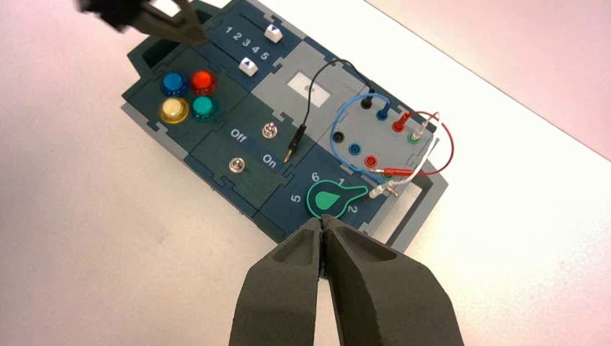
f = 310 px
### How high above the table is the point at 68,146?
0.000m

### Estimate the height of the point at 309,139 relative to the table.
0.087m

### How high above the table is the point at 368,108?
0.086m

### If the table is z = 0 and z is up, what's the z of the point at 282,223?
0.087m

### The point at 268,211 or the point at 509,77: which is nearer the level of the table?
The point at 509,77

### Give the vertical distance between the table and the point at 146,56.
0.084m

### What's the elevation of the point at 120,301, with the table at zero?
0.000m

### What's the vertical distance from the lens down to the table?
0.412m

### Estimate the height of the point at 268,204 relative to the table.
0.087m

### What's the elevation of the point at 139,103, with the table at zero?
0.087m

